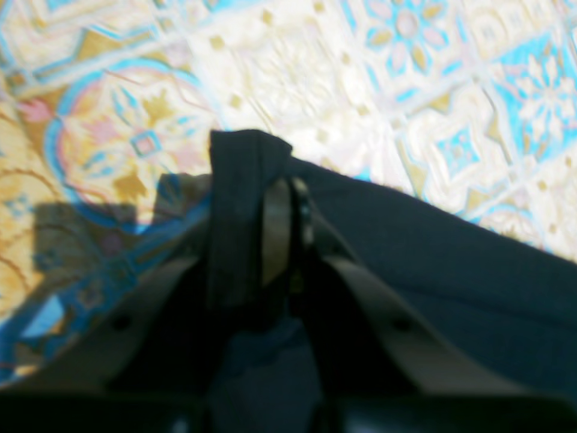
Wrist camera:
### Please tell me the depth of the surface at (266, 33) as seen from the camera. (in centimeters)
18 centimeters

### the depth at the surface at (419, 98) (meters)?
0.21 meters

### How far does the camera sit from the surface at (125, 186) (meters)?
0.16 meters

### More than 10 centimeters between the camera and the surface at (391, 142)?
yep

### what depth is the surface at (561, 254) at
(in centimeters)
25 centimeters

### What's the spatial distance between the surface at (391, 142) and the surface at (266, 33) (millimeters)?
97 millimeters

